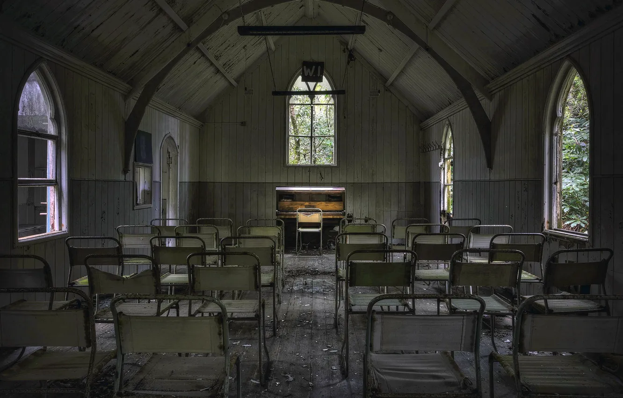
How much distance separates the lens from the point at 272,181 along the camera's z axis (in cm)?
1089

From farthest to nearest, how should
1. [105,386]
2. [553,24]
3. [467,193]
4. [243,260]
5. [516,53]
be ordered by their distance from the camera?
[467,193] > [516,53] > [553,24] > [243,260] > [105,386]

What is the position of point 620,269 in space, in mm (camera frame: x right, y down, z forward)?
(2715, 619, 3688)

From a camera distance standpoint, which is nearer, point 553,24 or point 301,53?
point 553,24

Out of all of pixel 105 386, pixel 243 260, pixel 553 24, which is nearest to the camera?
pixel 105 386

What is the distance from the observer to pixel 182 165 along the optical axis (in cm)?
959

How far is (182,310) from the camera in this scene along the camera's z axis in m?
4.24

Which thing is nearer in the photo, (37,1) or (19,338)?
(19,338)

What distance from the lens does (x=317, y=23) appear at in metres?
10.7

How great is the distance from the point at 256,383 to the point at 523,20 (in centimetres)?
467

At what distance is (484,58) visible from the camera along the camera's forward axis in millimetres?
6148

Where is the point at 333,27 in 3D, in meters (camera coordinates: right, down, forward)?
(0.28, -2.24, 5.50)

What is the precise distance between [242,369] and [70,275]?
5.94 ft

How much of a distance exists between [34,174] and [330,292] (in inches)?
243

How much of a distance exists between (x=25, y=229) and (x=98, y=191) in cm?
186

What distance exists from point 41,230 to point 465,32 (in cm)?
680

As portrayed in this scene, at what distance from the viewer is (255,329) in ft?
13.6

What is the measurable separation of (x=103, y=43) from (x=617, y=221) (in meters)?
6.04

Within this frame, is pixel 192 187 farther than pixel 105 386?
Yes

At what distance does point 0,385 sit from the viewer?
2961mm

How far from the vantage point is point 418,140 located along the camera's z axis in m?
10.8

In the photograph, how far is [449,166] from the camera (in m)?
9.07

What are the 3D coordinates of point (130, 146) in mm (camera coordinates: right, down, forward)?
(-2903, -838, 6738)
